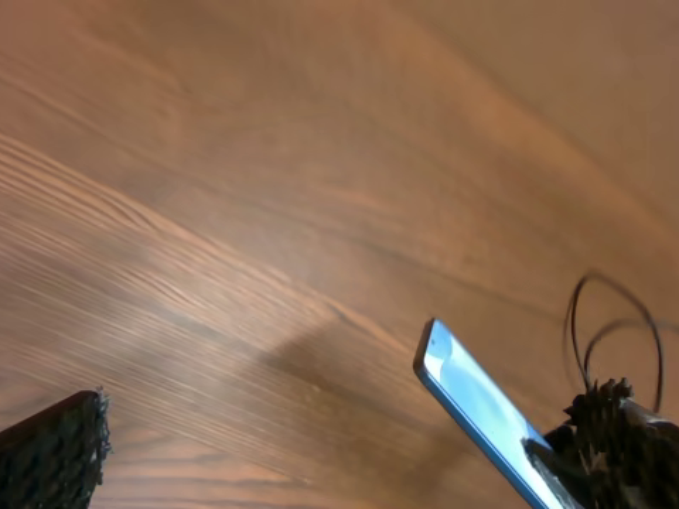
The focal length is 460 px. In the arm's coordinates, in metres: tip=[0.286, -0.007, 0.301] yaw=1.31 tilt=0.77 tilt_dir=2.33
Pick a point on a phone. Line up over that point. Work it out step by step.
Phone: at (463, 388)
Spot straight below the gripper: (152, 357)
Gap right in the image: about 0.164 m
Gap up in the image: about -0.013 m
Image right, in the arm's axes = (cos(yaw), sin(yaw)) = (cos(1.31), sin(1.31)) = (0.258, 0.966)
Image up, in the arm's axes = (-sin(yaw), cos(yaw)) = (-0.966, 0.258)
Move = gap right * image right + gap up * image up = 0.164 * (0.258, 0.966) + (-0.013) * (-0.966, 0.258) = (0.055, 0.155) m
Target = tip + move = (0.286, -0.007) + (0.055, 0.155) = (0.341, 0.148) m
Length of the move = sqrt(0.055^2 + 0.155^2) = 0.164 m
Lined up already (within 0.02 m)? 0.164 >= 0.02, so no
